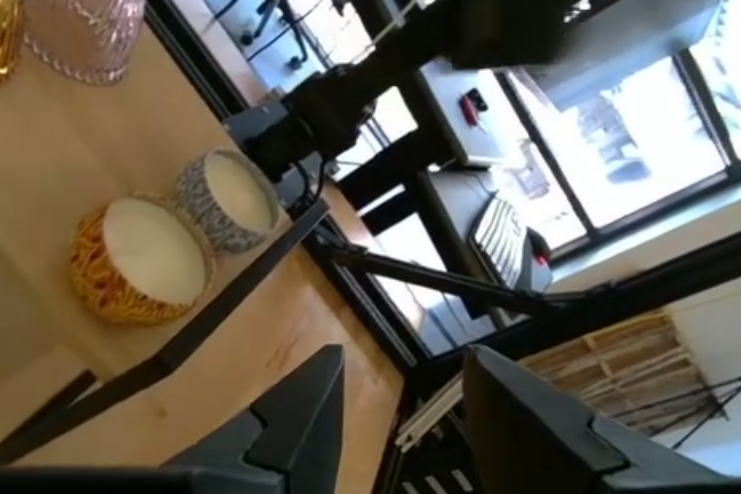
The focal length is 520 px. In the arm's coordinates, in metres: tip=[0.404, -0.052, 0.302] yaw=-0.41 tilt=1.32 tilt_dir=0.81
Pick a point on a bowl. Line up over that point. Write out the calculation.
Bowl: pixel (142, 262)
Spot straight below the gripper: left of the image
Error right in the image ≈ -0.013 m (measured parallel to the ground, though from here the point appears right of the landing spot)
Error up in the image ≈ 0.101 m
Image right, in the arm's axes = (cos(yaw), sin(yaw)) = (cos(-0.41), sin(-0.41)) = (0.917, -0.399)
Image up, in the arm's axes = (-sin(yaw), cos(yaw)) = (0.399, 0.917)
Move = error right × image right + error up × image up = -0.013 × (0.917, -0.399) + 0.101 × (0.399, 0.917) = (0.028, 0.098) m
New position = tip + move = (0.404, -0.052) + (0.028, 0.098) = (0.432, 0.046) m
Distance to move = √(0.028² + 0.098²) = 0.102 m
Lined up already (within 0.02 m)? 0.102 ≥ 0.02, so no
